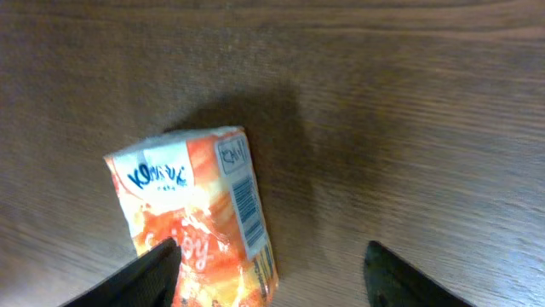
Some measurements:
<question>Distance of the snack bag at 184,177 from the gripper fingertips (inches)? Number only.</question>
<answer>1.6</answer>
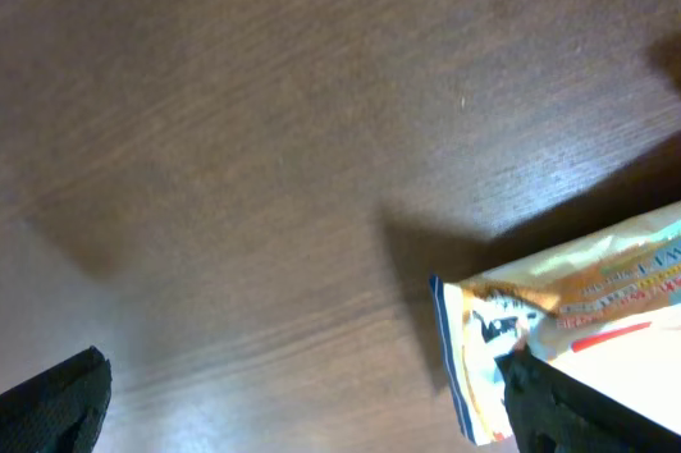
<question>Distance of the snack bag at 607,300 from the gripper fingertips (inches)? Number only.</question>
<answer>7.8</answer>
